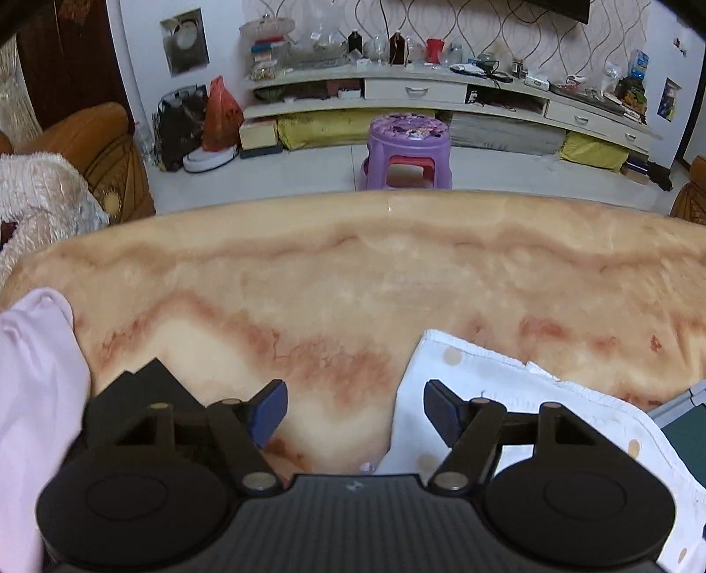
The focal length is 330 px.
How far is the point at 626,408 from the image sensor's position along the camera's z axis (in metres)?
0.168

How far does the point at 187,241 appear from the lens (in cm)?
29.8

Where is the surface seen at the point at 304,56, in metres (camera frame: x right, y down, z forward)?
(-0.228, -1.131, 1.177)

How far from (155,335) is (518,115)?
1709 millimetres

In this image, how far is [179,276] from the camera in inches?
10.56

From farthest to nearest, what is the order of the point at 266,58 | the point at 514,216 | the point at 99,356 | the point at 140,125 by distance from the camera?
the point at 140,125 → the point at 266,58 → the point at 514,216 → the point at 99,356

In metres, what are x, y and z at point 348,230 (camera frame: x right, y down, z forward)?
(-0.005, -0.067, 0.298)

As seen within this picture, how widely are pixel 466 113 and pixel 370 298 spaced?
1492 millimetres

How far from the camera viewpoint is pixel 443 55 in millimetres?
1288

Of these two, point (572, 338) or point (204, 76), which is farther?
point (204, 76)

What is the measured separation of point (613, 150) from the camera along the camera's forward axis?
133.8 centimetres

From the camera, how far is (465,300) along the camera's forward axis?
0.246m

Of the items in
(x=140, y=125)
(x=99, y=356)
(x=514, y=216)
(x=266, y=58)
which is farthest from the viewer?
(x=140, y=125)

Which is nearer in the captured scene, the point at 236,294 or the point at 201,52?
the point at 236,294

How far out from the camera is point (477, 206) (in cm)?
32.1

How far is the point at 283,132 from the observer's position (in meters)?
1.377

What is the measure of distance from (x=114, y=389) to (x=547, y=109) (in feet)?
6.113

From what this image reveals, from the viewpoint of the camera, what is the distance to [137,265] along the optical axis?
0.281 meters

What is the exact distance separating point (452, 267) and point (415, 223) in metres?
0.063

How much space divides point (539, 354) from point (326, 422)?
160mm

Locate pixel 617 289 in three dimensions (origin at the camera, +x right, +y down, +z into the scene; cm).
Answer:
(26.3, -1.4, 25.1)

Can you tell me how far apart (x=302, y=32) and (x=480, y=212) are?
1504 millimetres
